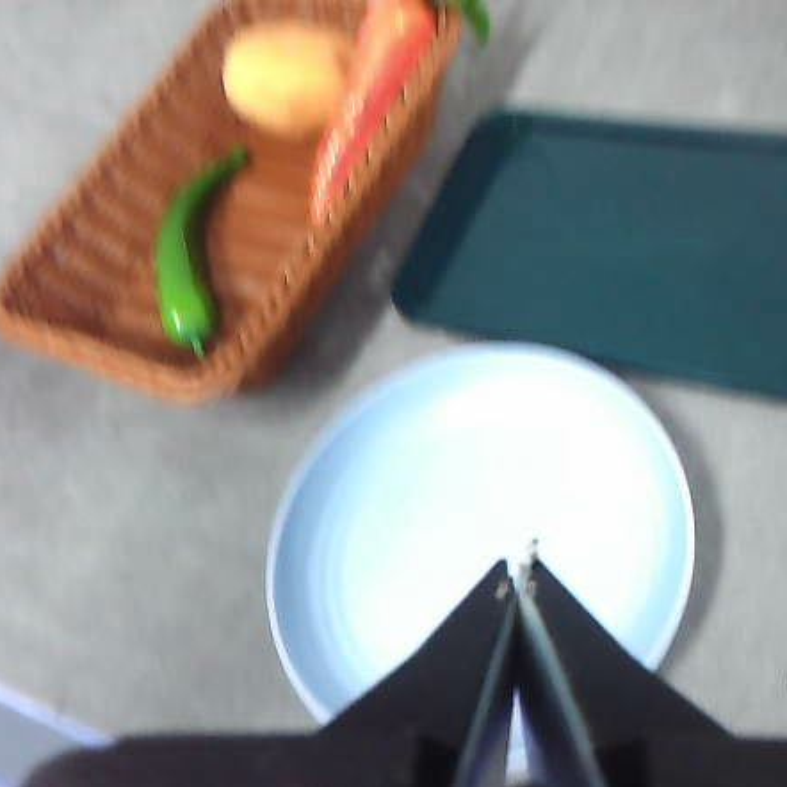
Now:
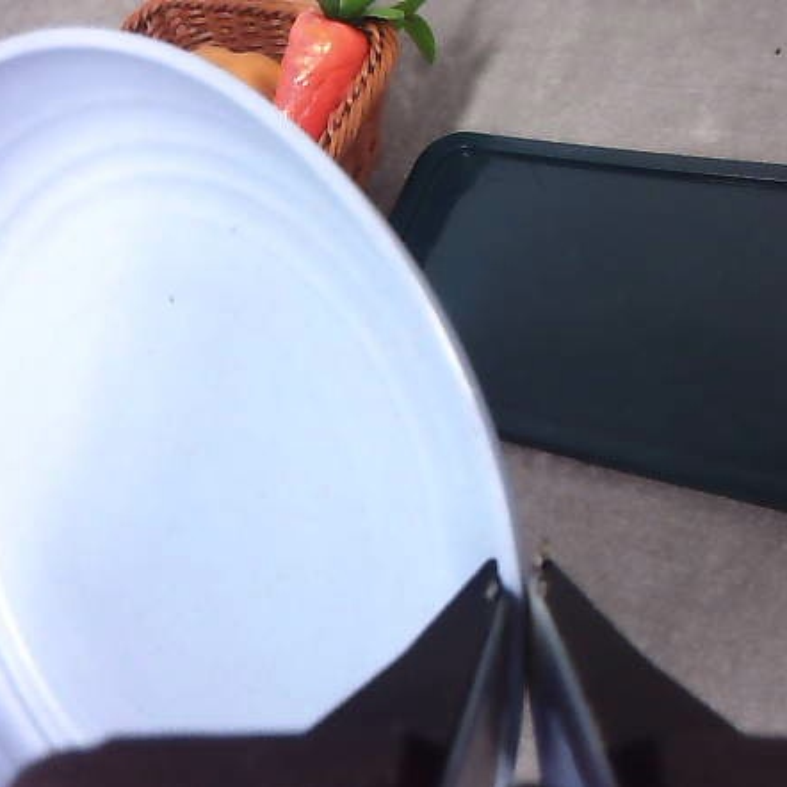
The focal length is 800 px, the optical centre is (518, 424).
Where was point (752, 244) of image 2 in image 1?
[768, 195]
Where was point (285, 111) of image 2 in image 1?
[361, 75]
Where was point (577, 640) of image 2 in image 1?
on the gripper
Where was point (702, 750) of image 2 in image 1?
on the gripper
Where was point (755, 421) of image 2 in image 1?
[773, 335]
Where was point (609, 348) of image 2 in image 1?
[644, 279]
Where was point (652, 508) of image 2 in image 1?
[682, 408]
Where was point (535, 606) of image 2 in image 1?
on the gripper
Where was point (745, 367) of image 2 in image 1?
[763, 292]
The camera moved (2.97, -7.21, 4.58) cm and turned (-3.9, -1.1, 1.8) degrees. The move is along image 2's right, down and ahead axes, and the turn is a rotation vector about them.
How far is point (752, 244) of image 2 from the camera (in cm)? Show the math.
Same point in image 1: (768, 195)
Lens distortion: small
Corrected for the turn = (768, 195) rotated by (3.9, 1.1, -1.8) degrees = (782, 125)
Shift in y = 125 - 244 = -119 px
Pixels from centre = 125 - 424 = -299 px
Depth = (focal length × move down - pixels from centre × move ahead) / shift = (800 × (-7.21) - (-299) × 4.58) / (-119) = (-5768 - (-1369.42)) / (-119) = -4398.58 / (-119) = 37.0 cm
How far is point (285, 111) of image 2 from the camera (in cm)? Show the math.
Same point in image 1: (361, 75)
Lens distortion: small
Corrected for the turn = (361, 75) rotated by (3.9, 1.1, -1.8) degrees = (360, 15)
Shift in y = 15 - 111 = -96 px
Pixels from centre = 15 - 424 = -409 px
Depth = (focal length × move down - pixels from centre × move ahead) / shift = (800 × (-7.21) - (-409) × 4.58) / (-96) = (-5768 - (-1873.22)) / (-96) = -3894.78 / (-96) = 40.6 cm
